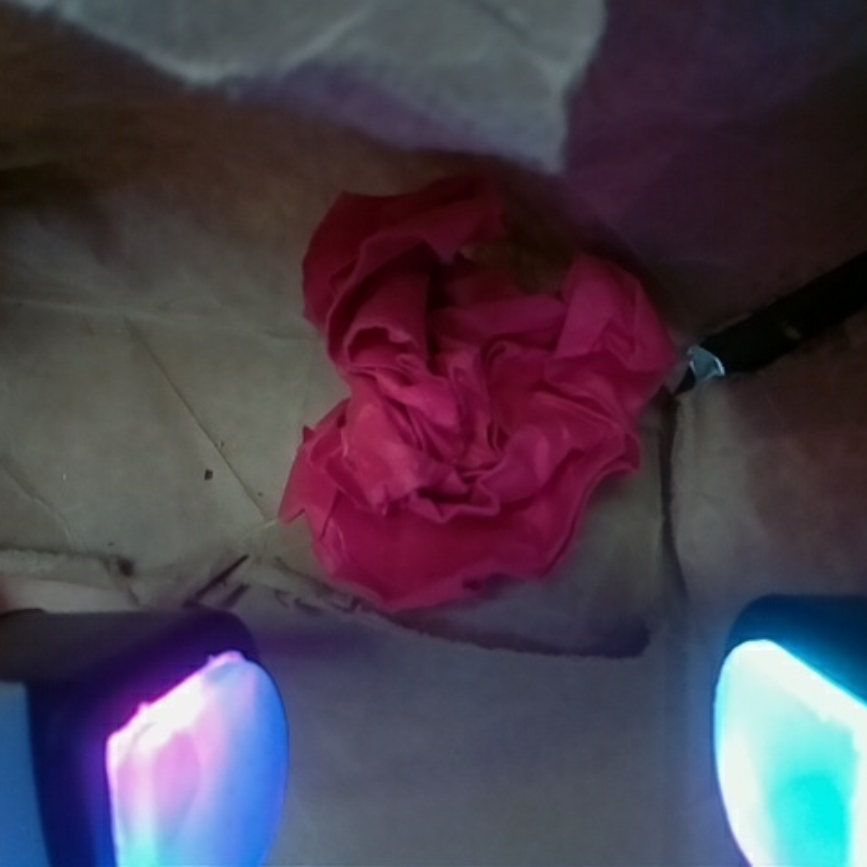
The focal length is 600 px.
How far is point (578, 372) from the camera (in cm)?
9.0
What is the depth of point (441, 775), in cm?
9.8
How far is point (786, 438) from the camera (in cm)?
9.6
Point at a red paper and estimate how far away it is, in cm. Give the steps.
Location: (497, 398)
Edges: (331, 576), (517, 285)
Size in the image = sqrt((517 - 331)^2 + (576 - 285)^2) = 345 px
Real size ≈ 5.0 cm
Distance = focal length * real size / size in the image = 600 * 5.0 / 345 = 8.7 cm
